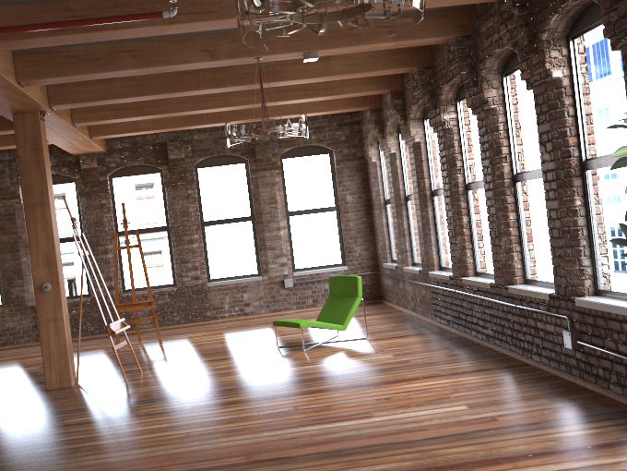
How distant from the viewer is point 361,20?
3.87 metres

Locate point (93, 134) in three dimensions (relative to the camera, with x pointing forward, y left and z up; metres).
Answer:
(11.83, 3.22, 1.48)

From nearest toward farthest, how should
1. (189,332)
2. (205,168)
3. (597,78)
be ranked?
(597,78) → (189,332) → (205,168)

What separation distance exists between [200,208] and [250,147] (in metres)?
6.06

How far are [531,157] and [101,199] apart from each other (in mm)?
8339

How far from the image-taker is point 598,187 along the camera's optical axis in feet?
20.4

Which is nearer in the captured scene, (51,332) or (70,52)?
(70,52)

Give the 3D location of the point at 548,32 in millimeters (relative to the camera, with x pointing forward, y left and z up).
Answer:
(6348, -1788, 1544)

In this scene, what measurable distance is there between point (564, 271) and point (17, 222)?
9883mm

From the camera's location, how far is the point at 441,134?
9528 mm

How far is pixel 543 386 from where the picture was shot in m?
6.58

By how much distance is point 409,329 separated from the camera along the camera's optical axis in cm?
1057

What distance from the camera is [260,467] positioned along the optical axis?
517 centimetres

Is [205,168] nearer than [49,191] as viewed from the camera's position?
No

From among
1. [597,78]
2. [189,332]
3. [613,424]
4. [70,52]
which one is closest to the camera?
[613,424]

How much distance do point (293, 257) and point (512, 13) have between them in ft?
27.1

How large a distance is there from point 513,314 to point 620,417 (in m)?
2.45

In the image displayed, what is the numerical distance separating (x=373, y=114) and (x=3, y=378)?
6.43 meters

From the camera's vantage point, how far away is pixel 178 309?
45.5ft

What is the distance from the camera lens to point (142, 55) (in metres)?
7.59

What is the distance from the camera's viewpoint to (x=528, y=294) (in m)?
7.39

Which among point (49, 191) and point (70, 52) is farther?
point (49, 191)

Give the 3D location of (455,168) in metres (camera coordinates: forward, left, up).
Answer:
(9.37, -1.60, 0.76)
